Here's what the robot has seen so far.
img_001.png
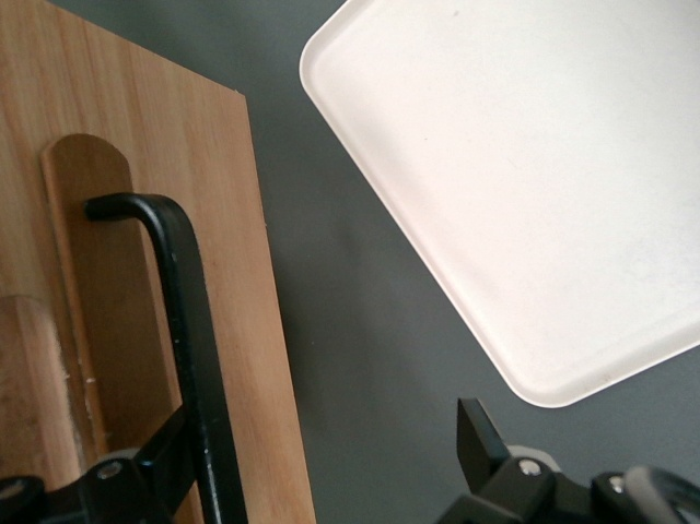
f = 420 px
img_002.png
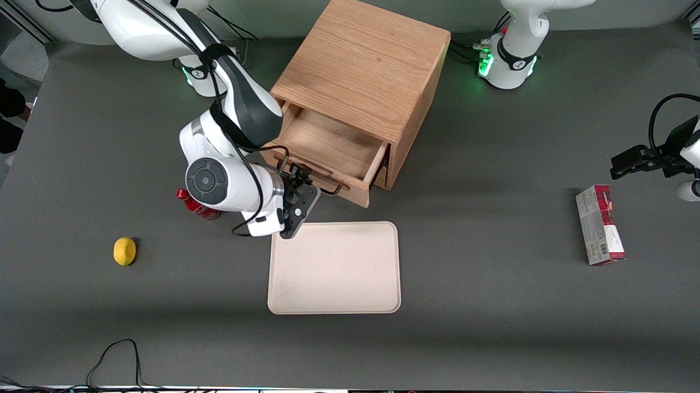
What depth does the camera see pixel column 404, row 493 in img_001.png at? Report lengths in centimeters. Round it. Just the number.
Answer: 41
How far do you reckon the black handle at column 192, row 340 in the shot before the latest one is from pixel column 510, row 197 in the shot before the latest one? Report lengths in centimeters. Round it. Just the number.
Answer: 29
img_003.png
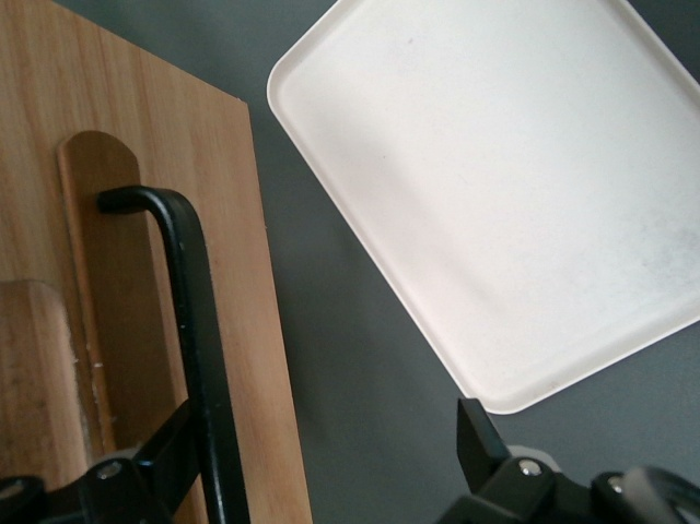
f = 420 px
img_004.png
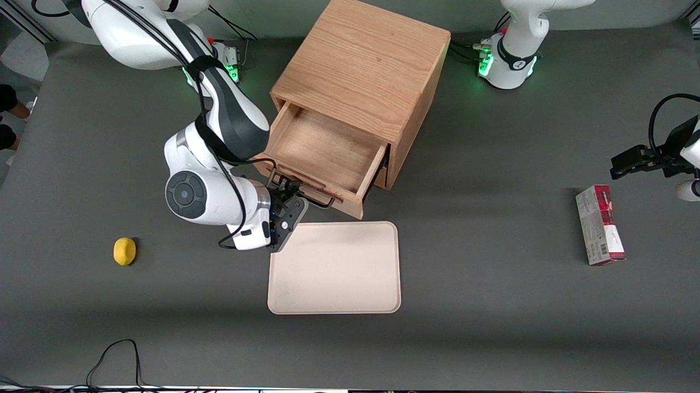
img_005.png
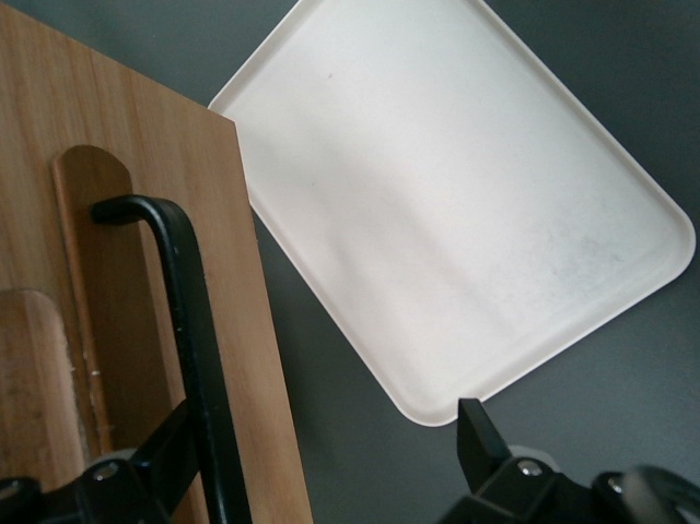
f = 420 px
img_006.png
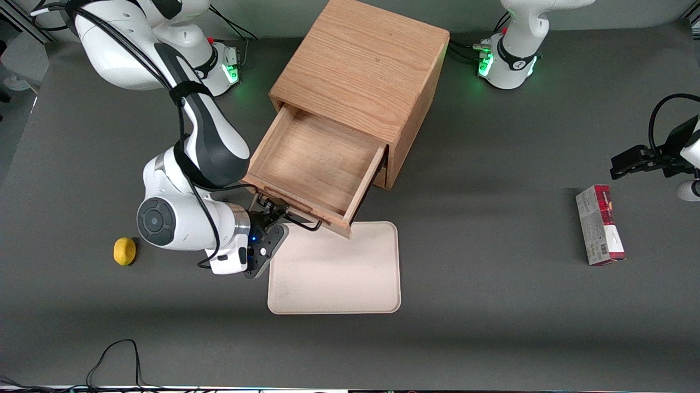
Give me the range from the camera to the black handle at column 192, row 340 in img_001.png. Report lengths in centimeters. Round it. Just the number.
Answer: 12
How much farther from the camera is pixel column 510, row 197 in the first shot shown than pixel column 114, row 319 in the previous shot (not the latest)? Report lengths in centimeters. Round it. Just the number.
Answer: 20
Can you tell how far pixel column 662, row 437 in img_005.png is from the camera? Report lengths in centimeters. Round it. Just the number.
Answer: 32
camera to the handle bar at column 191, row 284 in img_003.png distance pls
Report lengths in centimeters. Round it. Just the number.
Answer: 13
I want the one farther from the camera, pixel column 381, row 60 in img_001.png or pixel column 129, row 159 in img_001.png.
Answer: pixel column 381, row 60 in img_001.png
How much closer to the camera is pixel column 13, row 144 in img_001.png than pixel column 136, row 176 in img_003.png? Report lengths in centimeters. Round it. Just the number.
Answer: 3
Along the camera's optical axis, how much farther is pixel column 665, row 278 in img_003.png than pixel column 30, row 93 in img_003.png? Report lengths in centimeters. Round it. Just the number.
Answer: 18
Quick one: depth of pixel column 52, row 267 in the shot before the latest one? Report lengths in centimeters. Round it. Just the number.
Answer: 13
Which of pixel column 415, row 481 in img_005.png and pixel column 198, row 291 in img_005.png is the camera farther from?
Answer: pixel column 415, row 481 in img_005.png
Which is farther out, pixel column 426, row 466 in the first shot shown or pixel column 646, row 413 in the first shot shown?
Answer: pixel column 426, row 466 in the first shot shown
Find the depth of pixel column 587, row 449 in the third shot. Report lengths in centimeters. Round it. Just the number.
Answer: 35
